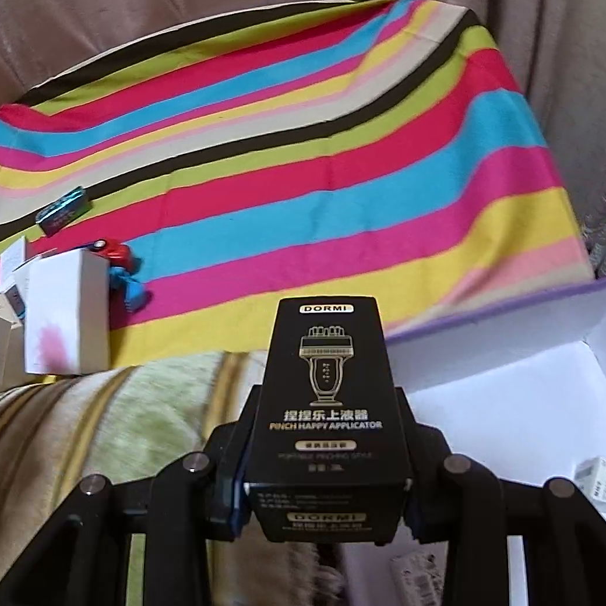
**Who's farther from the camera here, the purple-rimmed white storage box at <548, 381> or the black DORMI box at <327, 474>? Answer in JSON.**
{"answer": "purple-rimmed white storage box"}

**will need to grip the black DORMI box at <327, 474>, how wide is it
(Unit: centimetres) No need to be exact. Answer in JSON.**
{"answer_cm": 4}

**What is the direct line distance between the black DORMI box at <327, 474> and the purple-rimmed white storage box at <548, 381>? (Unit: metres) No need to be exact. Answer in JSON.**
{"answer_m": 0.32}

